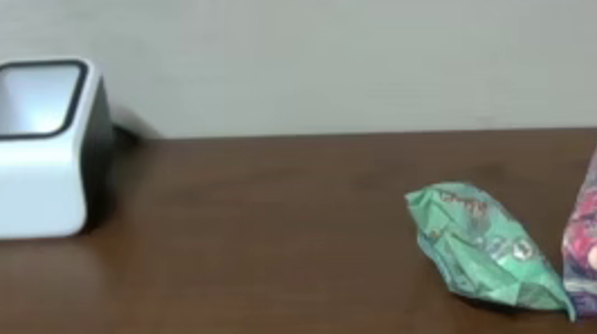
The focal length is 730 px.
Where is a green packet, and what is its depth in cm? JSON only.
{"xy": [481, 247], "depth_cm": 39.4}
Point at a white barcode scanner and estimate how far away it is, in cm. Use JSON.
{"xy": [32, 144], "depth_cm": 45.3}
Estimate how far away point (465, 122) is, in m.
0.607
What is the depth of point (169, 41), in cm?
57.2
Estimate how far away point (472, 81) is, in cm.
58.8
